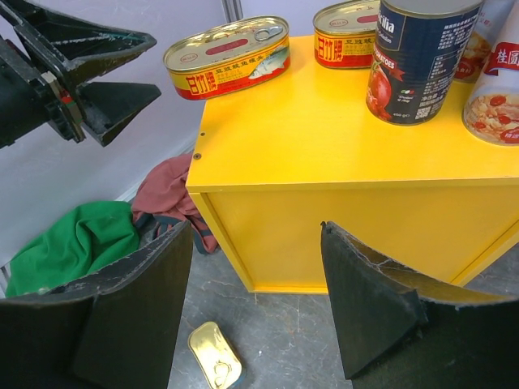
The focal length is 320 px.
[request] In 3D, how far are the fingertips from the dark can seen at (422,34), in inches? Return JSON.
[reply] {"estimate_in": 7.9}
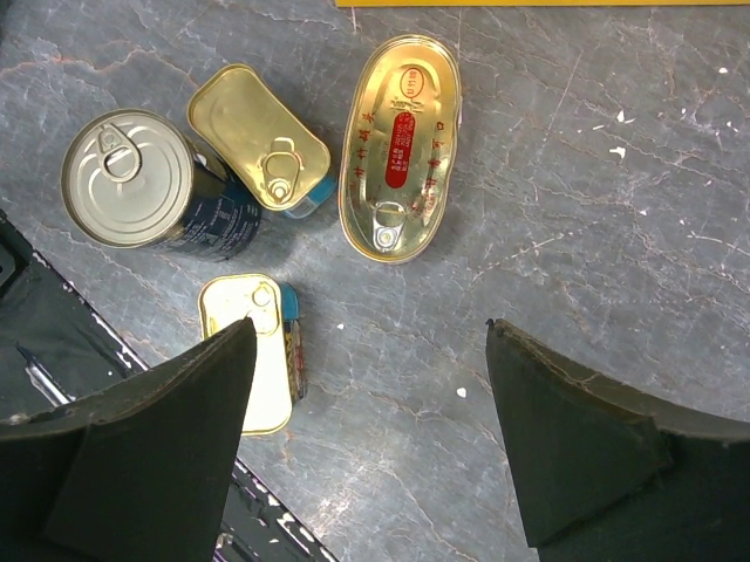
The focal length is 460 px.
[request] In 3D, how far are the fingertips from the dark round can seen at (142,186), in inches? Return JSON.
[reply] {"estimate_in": 6.6}
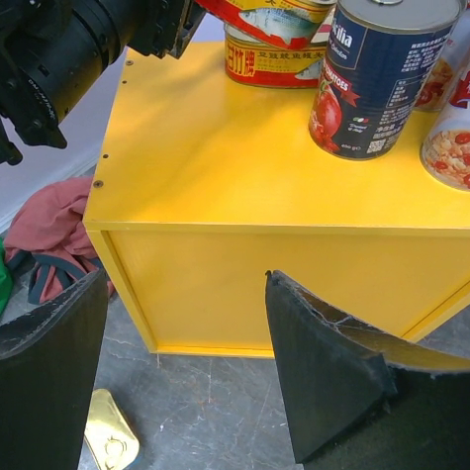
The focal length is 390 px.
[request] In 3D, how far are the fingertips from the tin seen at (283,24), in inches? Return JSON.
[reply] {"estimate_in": 9.3}
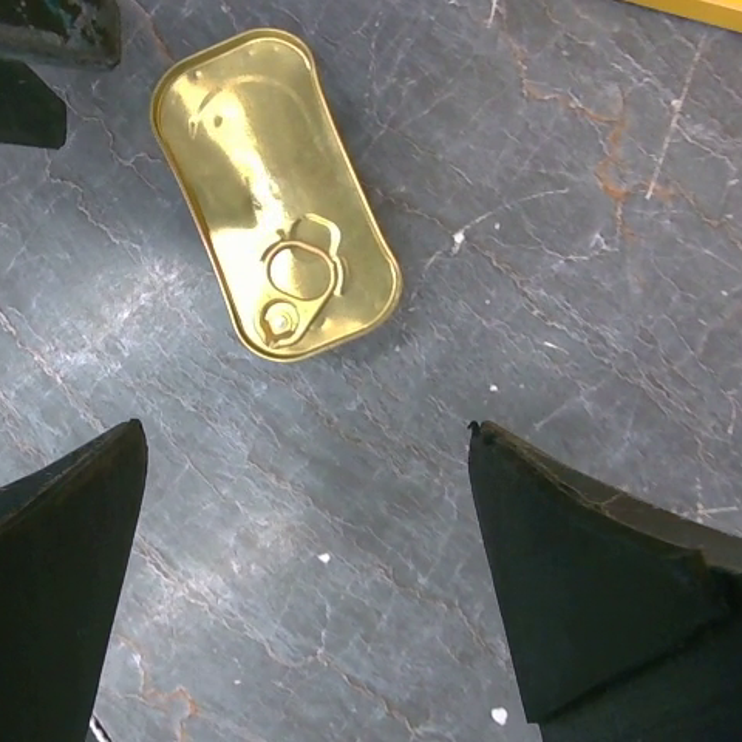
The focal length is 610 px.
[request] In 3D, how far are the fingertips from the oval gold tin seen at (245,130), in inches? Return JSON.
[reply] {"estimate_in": 4.0}
